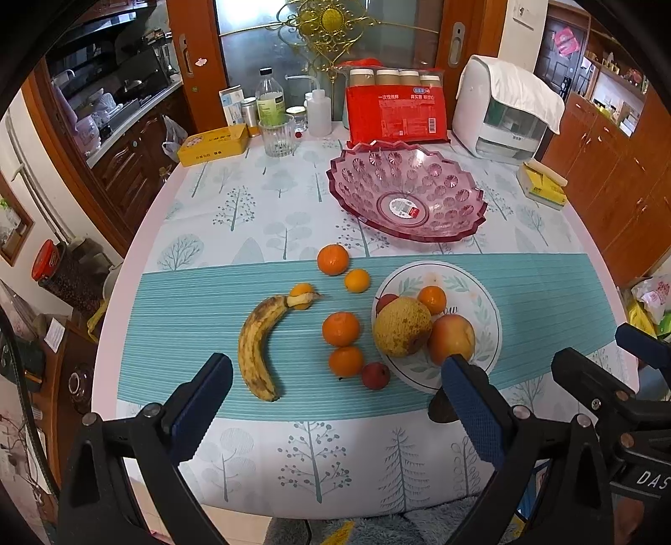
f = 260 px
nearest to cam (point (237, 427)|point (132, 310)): Point (237, 427)
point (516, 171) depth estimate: 56 centimeters
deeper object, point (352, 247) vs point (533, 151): Point (533, 151)
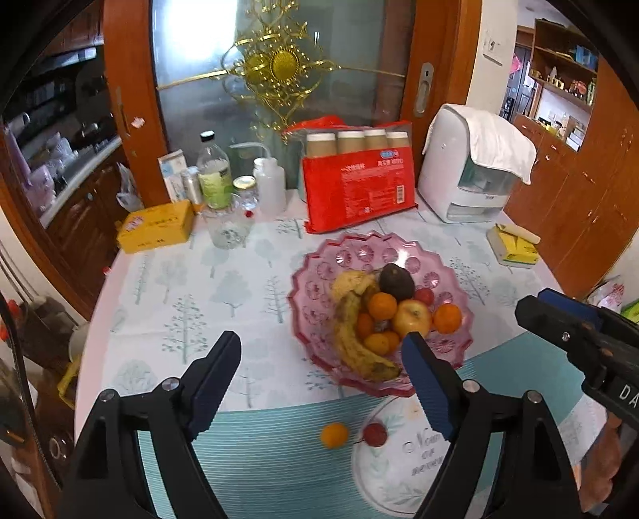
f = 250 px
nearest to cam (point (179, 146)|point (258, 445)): Point (258, 445)
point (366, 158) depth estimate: 44 centimeters
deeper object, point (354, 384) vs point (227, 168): Point (227, 168)
